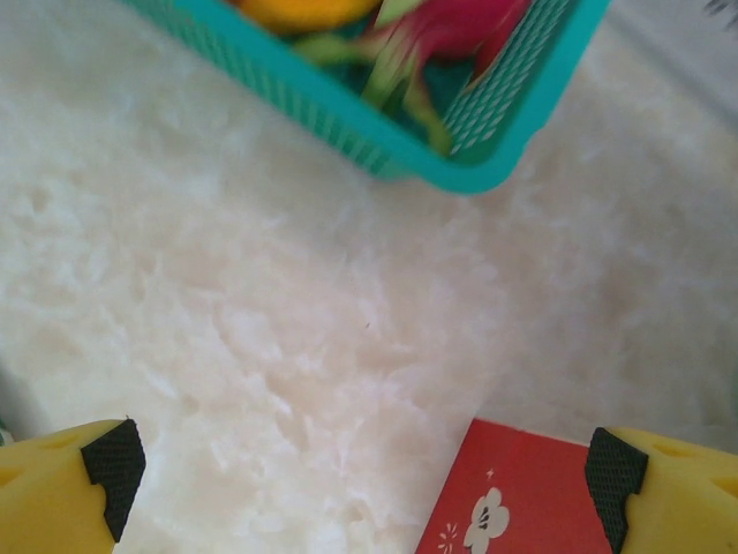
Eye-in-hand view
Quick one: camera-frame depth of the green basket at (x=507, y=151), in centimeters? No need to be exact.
It's 22 centimeters away.
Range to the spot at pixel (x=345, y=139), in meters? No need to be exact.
The camera is 0.27 meters from the spot at pixel (x=345, y=139).
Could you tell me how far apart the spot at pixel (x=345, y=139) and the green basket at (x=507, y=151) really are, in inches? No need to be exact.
Around 4 inches, point to point.
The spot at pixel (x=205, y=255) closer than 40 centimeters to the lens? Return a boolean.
True
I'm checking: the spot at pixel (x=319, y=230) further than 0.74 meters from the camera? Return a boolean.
False
